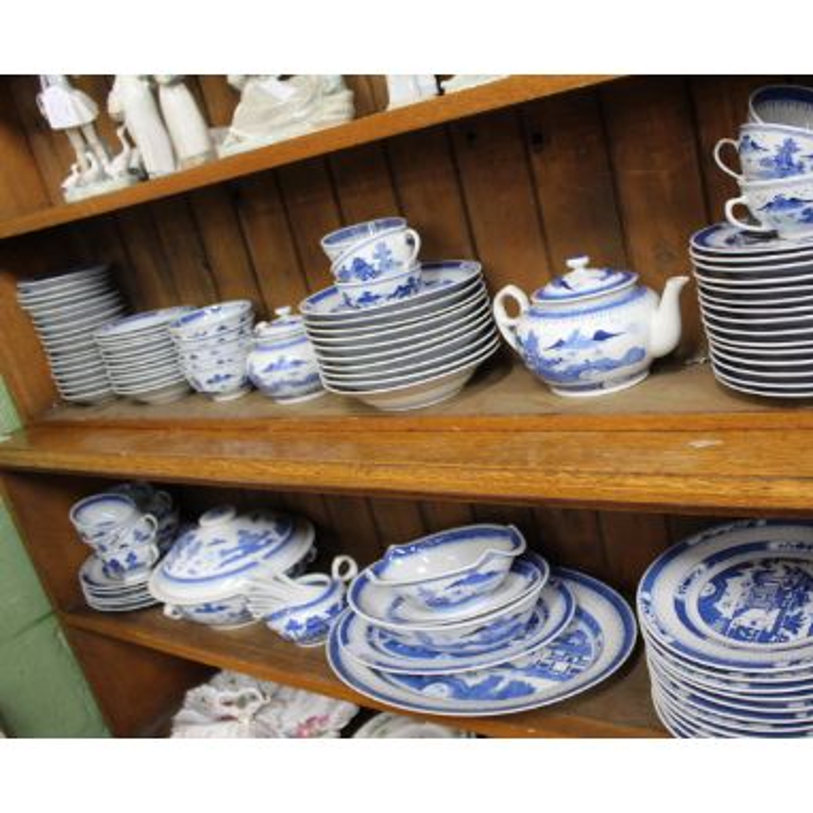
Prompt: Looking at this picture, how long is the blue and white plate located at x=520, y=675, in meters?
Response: Around 0.34 m.

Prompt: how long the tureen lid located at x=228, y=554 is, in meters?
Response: Around 0.24 m.

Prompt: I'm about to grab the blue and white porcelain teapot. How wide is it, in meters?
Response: Around 0.19 m.

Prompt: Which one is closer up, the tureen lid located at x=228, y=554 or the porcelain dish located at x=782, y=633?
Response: The porcelain dish.

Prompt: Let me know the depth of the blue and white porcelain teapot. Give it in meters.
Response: Around 1.25 m.

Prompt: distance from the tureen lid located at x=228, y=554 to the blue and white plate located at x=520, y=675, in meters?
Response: Around 0.50 m.

